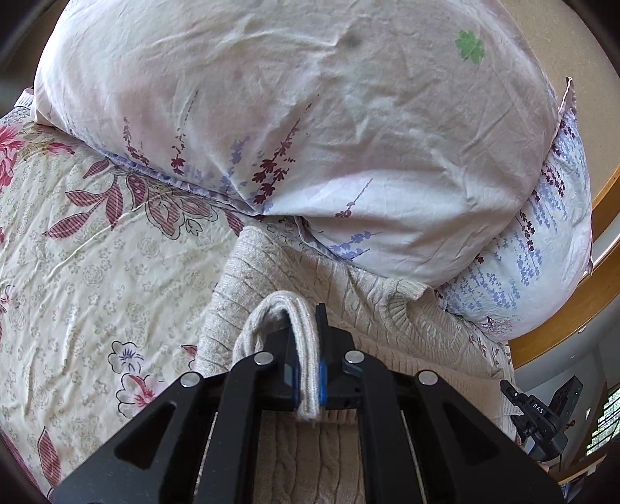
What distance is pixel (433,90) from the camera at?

9.7 cm.

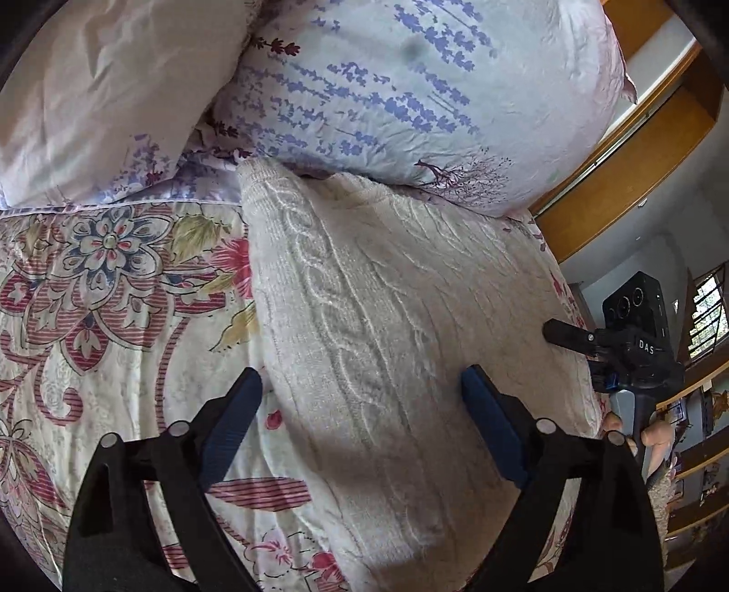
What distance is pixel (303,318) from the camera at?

10.9 cm.

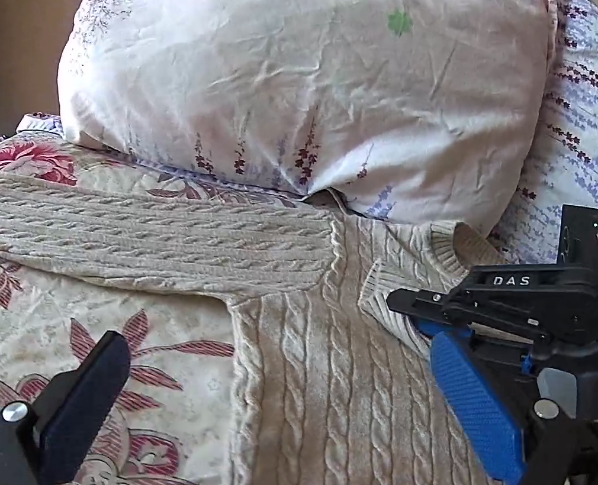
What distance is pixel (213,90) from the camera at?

29.3 cm.

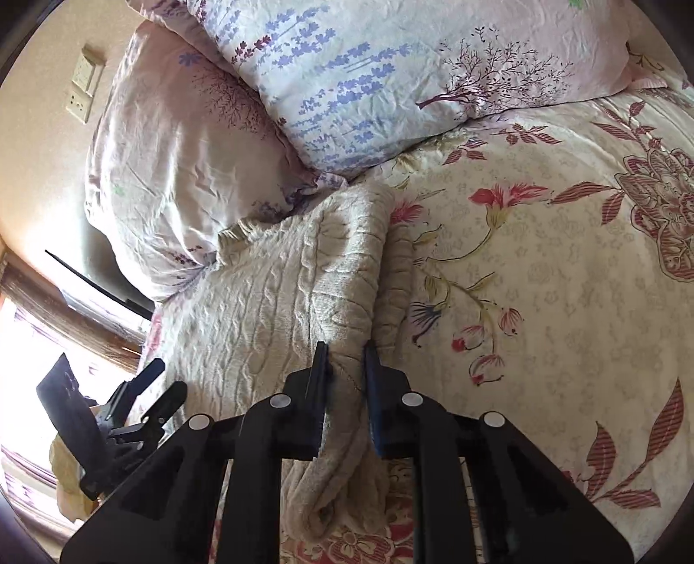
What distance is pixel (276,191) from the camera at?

27.1 cm.

